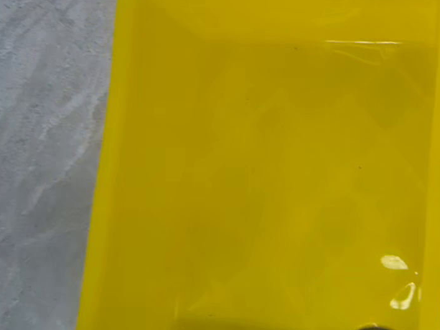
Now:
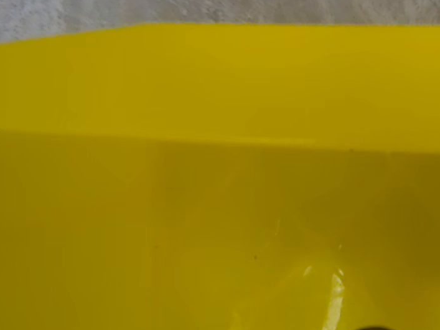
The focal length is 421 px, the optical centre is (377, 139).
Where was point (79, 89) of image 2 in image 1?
out of view
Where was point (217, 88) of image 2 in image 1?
out of view
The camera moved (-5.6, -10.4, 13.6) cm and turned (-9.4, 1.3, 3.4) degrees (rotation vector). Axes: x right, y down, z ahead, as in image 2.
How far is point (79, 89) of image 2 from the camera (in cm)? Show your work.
In image 1: out of view, so can't triangulate
Depth ~ 6.5 cm
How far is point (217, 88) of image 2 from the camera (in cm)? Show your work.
In image 1: out of view, so can't triangulate
Depth ~ 6.3 cm
